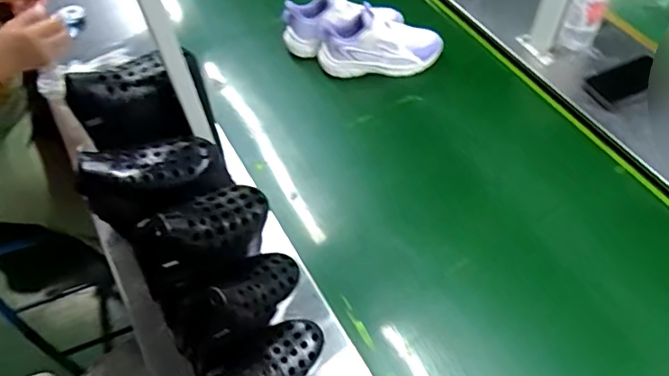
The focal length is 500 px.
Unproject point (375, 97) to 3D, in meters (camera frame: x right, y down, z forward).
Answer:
(0.081, -0.176, 0.974)

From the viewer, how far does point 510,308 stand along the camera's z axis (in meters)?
0.73

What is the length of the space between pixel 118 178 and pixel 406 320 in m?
0.43

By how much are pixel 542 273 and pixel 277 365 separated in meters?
0.43

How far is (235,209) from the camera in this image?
57.5cm

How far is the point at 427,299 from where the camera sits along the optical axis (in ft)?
2.46

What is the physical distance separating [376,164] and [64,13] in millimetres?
683

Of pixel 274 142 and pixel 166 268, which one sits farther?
pixel 274 142

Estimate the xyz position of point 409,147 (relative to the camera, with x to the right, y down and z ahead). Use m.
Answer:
(0.132, -0.072, 0.882)

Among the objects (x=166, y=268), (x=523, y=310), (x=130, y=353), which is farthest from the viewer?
(x=130, y=353)

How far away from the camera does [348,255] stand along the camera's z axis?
0.79 m

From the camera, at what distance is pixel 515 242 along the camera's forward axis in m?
0.76

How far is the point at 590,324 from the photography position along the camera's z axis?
2.310 ft

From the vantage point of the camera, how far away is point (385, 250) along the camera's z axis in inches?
31.07

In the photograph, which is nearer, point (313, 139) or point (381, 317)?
point (381, 317)

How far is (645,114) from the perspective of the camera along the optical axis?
0.88 m

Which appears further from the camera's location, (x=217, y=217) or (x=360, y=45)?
(x=360, y=45)

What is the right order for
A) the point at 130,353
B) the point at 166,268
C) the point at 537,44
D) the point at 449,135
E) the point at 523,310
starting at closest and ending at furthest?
the point at 166,268
the point at 523,310
the point at 449,135
the point at 537,44
the point at 130,353

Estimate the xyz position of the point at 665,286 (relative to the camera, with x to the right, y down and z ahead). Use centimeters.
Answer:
(49.1, 14.6, 71.5)

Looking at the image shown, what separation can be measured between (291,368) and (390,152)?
45.3 centimetres

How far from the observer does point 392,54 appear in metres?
0.95

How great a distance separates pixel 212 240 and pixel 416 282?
346mm

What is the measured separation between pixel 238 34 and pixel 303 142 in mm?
337
